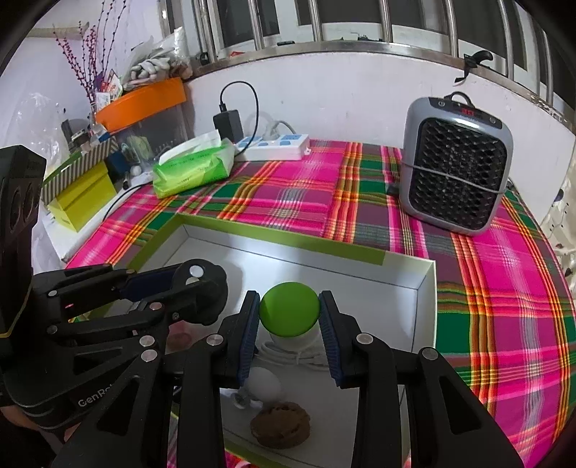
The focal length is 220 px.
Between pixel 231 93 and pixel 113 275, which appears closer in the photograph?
pixel 113 275

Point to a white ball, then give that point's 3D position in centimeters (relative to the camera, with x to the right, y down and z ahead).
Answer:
[265,385], at (-1.2, 7.8, 10.1)

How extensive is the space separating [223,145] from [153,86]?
29.1 centimetres

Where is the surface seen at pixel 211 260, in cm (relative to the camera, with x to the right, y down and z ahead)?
(-7.3, 1.8, 20.5)

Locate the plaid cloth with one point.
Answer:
[497, 306]

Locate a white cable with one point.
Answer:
(299, 355)

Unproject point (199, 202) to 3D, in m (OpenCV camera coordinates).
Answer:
(-0.123, -0.055, 0.294)

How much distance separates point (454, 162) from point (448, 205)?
43mm

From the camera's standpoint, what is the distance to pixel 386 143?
1.305 ft

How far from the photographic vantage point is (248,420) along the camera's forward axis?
101 mm

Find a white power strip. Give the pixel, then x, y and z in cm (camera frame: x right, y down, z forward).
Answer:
[277, 146], at (-1.5, -16.1, 35.1)

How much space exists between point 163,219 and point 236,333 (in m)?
0.254

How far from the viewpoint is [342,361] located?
0.069 meters

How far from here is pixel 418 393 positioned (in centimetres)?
5.2

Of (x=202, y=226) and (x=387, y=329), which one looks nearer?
(x=387, y=329)

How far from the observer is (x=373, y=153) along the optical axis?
35.6cm

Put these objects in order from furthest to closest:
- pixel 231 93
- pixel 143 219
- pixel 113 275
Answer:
pixel 231 93 → pixel 143 219 → pixel 113 275

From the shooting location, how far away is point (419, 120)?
0.495ft

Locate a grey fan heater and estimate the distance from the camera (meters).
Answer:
(457,162), 0.147 meters

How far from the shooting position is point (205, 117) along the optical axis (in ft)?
1.707

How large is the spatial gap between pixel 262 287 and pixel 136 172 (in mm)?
515

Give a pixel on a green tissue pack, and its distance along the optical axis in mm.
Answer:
[193,169], 312 mm

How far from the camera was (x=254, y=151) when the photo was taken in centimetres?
36.6
